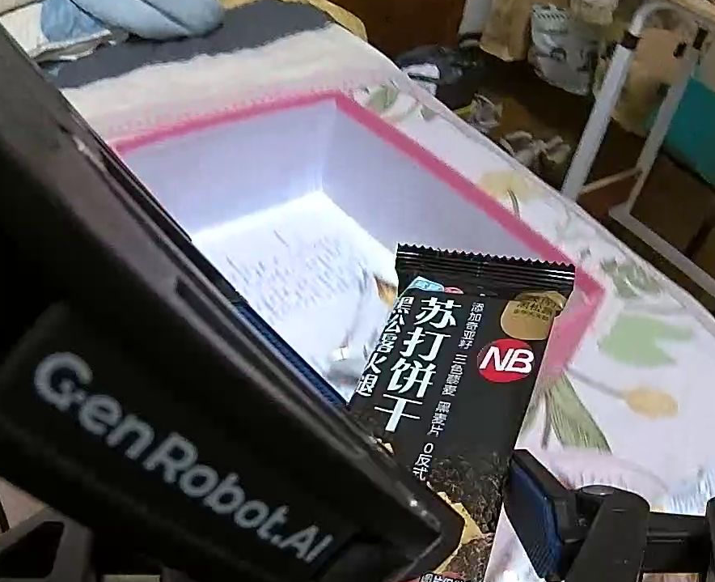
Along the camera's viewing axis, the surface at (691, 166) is 52.6 in out.
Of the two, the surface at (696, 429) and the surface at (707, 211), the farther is the surface at (707, 211).
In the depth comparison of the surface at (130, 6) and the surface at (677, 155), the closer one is the surface at (130, 6).
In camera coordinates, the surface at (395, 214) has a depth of 19.4 in.
